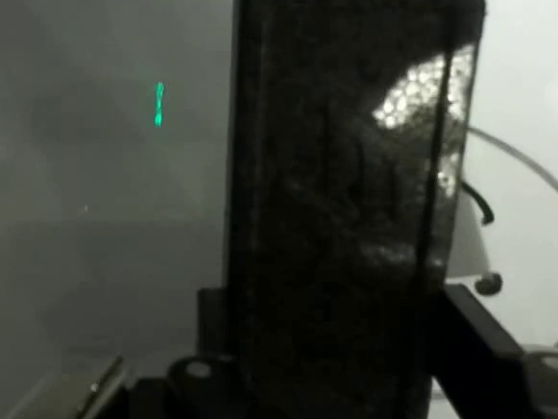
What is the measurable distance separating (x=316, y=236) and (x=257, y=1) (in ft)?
0.159

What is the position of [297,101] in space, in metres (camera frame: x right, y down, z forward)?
(0.003, -0.021, 0.144)

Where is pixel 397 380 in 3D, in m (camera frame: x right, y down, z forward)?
(0.026, 0.038, 0.155)

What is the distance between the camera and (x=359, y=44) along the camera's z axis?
0.143 meters

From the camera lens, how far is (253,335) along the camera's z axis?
15.2 cm

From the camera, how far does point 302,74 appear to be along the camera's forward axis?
5.63 inches

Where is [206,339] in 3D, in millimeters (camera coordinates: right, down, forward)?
(-14, 26, 137)

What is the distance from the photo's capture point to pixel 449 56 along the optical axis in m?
0.146

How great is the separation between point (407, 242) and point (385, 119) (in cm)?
2.6

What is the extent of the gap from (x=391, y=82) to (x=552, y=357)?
0.197 feet

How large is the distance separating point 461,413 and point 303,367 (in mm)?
34

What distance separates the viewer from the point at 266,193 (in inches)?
5.80

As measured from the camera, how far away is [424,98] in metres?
0.146

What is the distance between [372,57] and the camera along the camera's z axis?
0.144 m

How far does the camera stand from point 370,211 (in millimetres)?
149

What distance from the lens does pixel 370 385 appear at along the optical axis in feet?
0.508

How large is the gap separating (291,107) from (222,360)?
0.053 meters

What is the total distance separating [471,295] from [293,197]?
47mm
